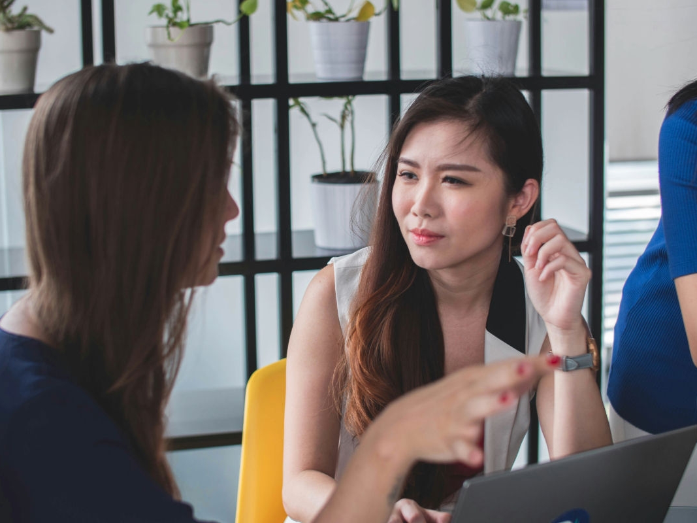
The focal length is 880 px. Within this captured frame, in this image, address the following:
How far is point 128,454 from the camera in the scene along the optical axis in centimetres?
91

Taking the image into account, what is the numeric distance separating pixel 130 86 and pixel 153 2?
1.79 metres

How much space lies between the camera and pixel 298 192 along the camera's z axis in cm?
287

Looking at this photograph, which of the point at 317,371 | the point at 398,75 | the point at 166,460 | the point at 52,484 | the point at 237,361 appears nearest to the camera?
the point at 52,484

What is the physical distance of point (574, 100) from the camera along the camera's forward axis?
322 centimetres

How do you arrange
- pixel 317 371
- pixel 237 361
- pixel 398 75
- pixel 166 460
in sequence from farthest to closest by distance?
pixel 237 361
pixel 398 75
pixel 317 371
pixel 166 460

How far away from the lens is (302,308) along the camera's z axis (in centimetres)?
167

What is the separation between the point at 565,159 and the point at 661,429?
5.64 feet

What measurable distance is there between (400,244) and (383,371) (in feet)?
0.79

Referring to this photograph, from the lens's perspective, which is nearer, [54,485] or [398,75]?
[54,485]

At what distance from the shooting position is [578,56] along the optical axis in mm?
3229

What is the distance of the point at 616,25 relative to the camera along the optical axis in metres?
3.14

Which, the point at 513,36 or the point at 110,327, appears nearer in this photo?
the point at 110,327

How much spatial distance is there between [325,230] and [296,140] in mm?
474

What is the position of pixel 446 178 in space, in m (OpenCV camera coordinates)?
(0.18, -0.15, 1.60)

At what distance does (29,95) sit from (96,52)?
19.6 inches

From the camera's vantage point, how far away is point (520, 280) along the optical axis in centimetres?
175

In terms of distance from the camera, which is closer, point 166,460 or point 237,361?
point 166,460

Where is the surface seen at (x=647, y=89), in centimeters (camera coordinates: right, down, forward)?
(108, -62, 320)

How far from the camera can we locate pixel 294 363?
1.60m

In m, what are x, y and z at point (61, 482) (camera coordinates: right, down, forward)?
(-0.28, 0.22, 0.87)

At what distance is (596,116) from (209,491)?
1.71 m

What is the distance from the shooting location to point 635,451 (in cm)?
101
